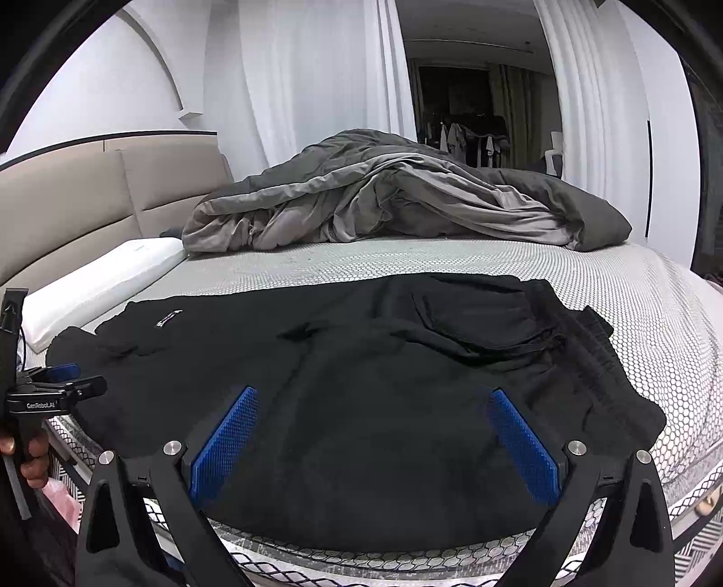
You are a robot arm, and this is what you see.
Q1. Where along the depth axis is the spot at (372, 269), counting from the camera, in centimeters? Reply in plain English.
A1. The camera is 58.5cm from the spot at (372, 269).

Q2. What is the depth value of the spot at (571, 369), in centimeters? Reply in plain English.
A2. The depth is 18.6cm.

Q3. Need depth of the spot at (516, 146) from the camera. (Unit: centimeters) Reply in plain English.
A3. It's about 327.7cm away.

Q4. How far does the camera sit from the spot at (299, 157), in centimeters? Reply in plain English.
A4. It's about 76.2cm away.

